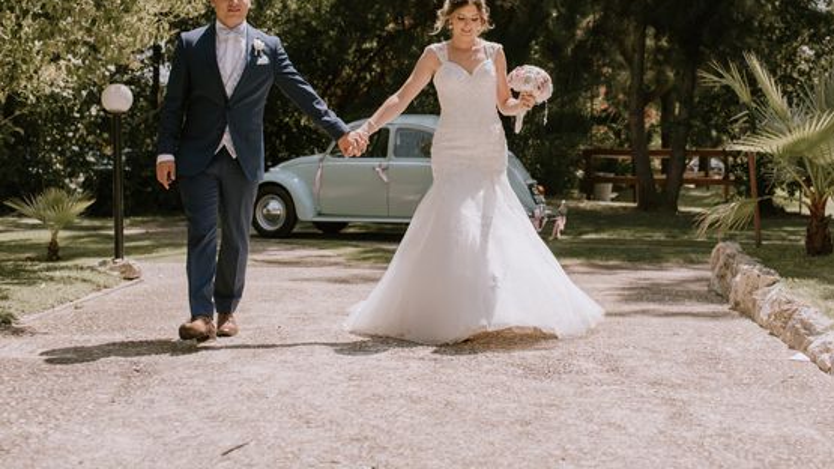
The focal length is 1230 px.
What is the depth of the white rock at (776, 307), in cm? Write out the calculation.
Edges: (754, 293), (795, 324)
True size ≈ 31.5 cm
Size in the image = sqrt((795 - 754)^2 + (324 - 293)^2) = 51 px
Distance from the camera = focal length * true size / size in the image = 1230 * 31.5 / 51 = 759.7 cm
